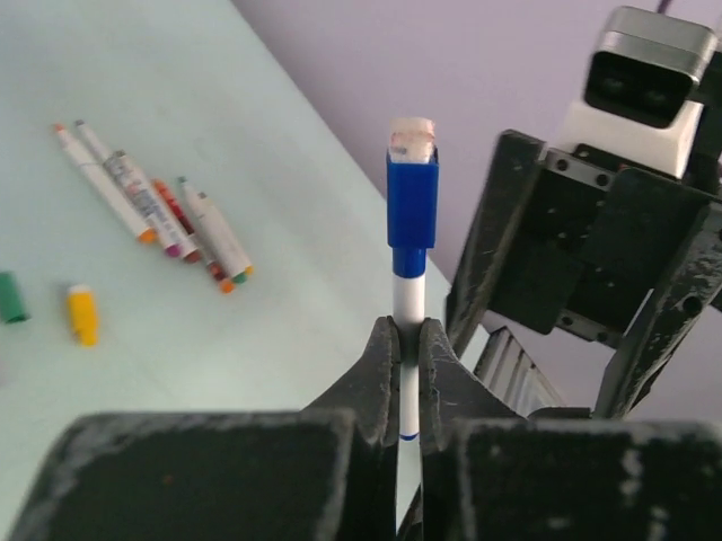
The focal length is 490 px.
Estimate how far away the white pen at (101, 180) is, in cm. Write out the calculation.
Real span ≈ 11.5 cm
Edge pixels: (55, 125), (151, 241)
Span in the image = √((151 − 55)² + (241 − 125)²) = 151 px
Depth = focal length × real span / span in the image = 490 × 11.5 / 151 = 37.3 cm
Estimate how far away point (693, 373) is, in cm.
68.6
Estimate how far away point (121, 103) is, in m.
0.43
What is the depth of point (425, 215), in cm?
11.5
